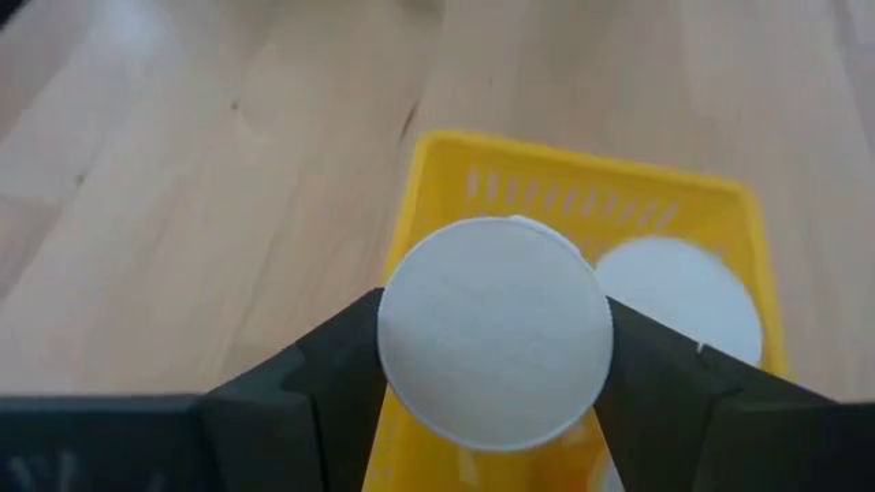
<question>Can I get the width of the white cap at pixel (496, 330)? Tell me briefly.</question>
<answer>That'd be about 4.5 centimetres.</answer>
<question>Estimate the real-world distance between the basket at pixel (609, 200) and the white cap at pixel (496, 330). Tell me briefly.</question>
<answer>approx 9.2 centimetres</answer>
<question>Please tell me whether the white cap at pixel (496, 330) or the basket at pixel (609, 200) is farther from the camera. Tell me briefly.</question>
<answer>That's the basket.</answer>
